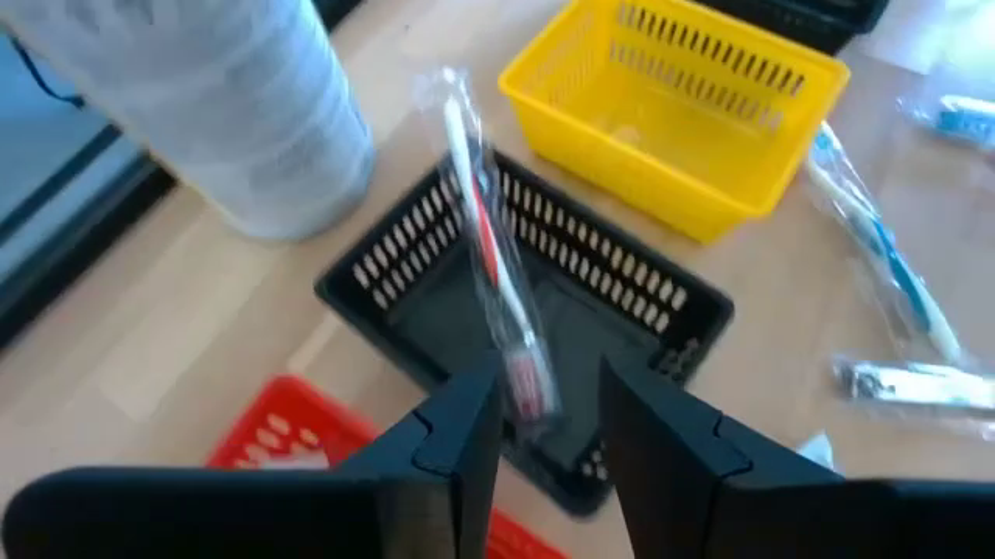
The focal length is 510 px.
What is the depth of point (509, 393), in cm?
24.0
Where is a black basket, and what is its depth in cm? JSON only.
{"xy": [624, 305], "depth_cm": 26.7}
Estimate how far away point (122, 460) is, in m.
0.25
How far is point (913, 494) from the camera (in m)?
0.03
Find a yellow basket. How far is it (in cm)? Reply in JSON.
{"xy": [672, 101], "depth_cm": 32.3}
